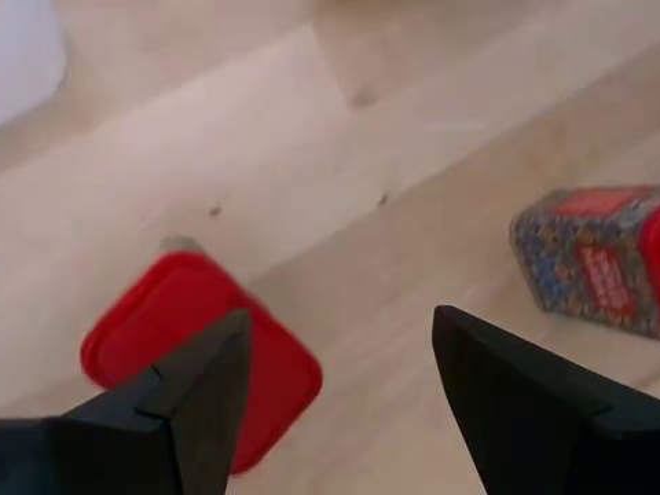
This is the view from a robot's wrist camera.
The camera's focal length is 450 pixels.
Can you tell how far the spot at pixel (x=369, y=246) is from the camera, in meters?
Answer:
0.232 m
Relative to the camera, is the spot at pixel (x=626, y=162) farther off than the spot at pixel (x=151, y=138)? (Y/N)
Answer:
Y
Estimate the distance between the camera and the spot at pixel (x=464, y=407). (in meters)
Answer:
0.090 m
